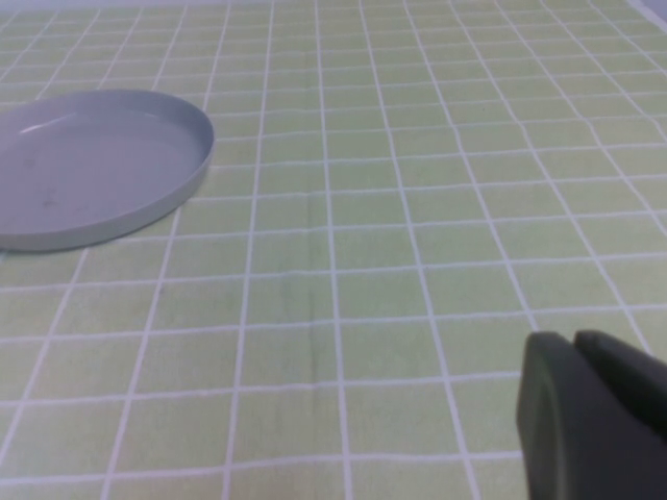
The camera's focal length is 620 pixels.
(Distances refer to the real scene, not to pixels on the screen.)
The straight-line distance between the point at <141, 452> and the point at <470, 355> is 14.8 centimeters.
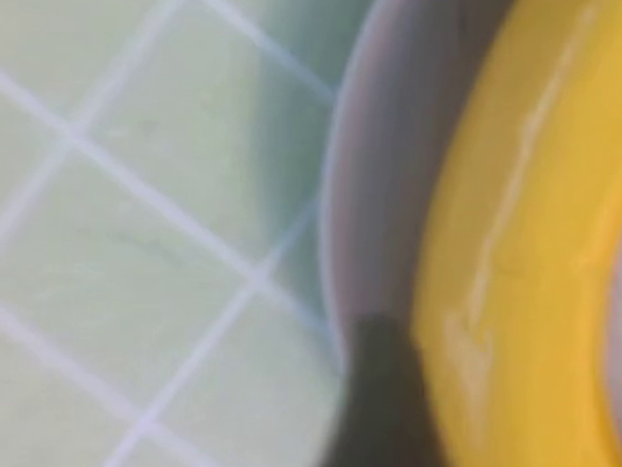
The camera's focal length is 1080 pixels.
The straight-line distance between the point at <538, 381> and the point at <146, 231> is 8.2 centimeters.
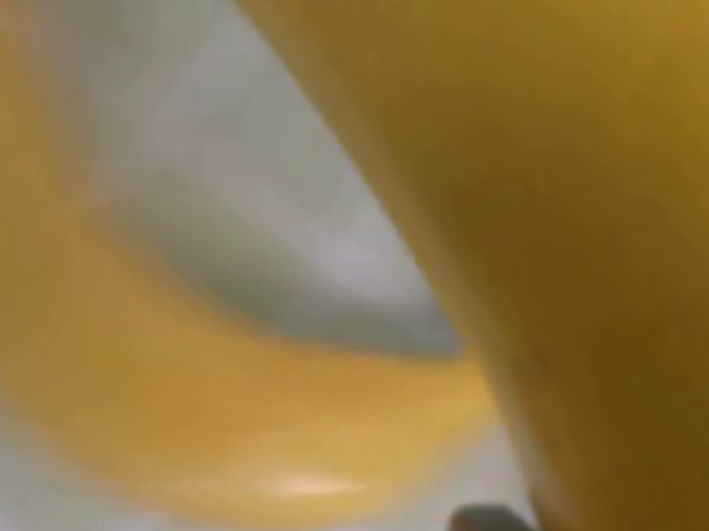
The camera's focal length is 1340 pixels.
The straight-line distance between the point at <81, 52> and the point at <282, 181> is 4.8 centimeters.
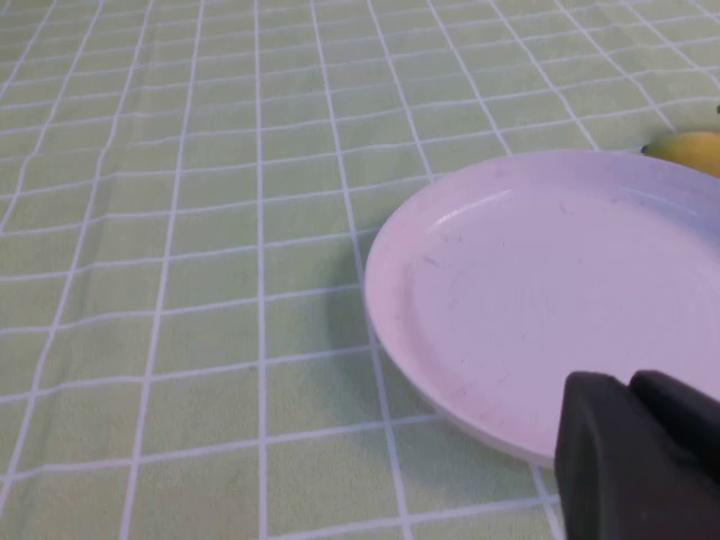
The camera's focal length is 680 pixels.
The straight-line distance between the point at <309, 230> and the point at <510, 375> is 13.8 centimeters.
